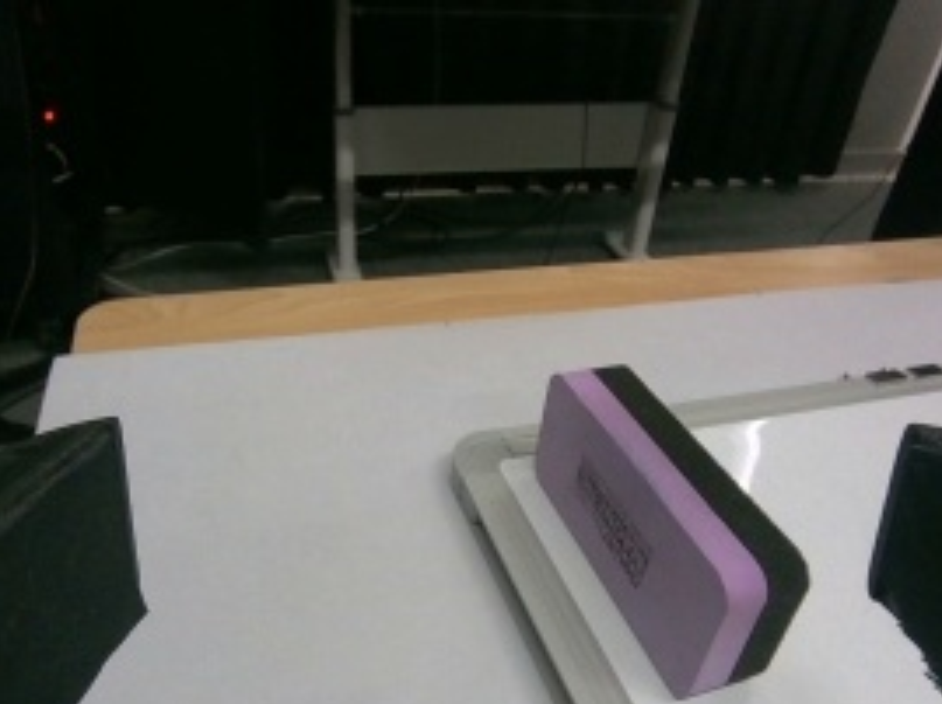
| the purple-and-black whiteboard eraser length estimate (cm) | 11 |
